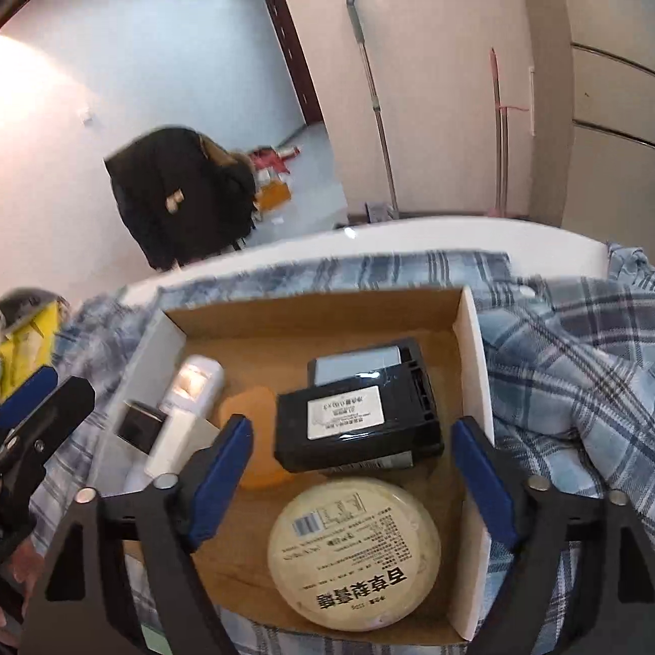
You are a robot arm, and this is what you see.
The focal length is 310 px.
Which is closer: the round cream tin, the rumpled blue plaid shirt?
the round cream tin
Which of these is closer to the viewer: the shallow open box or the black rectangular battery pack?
the black rectangular battery pack
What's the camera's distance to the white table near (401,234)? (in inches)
11.4 in
